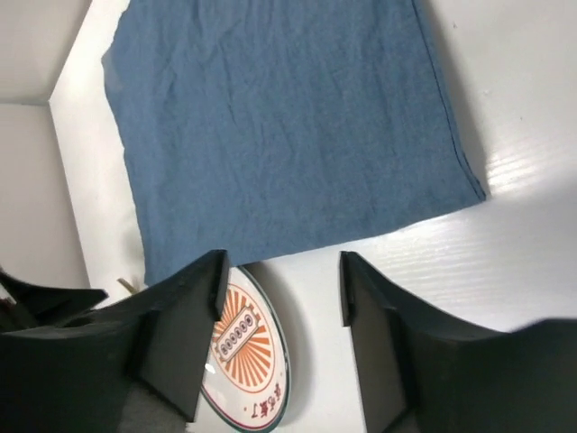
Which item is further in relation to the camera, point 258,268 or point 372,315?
point 258,268

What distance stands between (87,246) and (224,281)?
0.716m

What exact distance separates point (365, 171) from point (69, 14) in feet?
2.043

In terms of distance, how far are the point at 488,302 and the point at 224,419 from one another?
1.075 ft

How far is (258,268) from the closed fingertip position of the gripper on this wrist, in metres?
0.221

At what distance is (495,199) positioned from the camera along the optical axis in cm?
20.8

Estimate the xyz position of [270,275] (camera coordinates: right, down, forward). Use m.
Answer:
(-0.025, 0.061, 0.353)

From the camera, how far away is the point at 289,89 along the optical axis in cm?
30.2

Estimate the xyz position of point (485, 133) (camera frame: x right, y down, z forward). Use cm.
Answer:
(11.2, -4.8, 20.8)

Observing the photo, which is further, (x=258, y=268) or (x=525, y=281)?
(x=258, y=268)

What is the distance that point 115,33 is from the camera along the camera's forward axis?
0.510 meters

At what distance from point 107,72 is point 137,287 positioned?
347 millimetres

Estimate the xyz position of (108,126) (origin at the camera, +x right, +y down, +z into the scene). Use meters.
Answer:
(-0.314, -0.146, 0.587)

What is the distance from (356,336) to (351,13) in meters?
0.233

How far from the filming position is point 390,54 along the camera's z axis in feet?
0.790

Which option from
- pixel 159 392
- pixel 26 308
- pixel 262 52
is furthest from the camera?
pixel 26 308

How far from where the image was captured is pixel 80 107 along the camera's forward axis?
0.666 meters

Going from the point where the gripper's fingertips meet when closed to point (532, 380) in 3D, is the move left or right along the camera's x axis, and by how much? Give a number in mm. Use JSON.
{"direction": "right", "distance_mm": 30}

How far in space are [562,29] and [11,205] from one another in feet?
2.984

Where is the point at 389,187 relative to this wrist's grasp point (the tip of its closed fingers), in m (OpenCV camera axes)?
(0.073, -0.038, 0.104)

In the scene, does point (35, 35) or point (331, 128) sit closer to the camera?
point (331, 128)

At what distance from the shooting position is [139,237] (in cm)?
55.5

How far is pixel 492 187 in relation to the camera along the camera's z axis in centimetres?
20.9

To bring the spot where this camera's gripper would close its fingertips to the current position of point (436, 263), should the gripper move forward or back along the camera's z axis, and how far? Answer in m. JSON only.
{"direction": "forward", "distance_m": 0.088}

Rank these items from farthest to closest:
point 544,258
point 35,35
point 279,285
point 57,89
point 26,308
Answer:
point 57,89, point 35,35, point 26,308, point 279,285, point 544,258

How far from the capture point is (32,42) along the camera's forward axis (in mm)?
623

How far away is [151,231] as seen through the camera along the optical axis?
507 millimetres
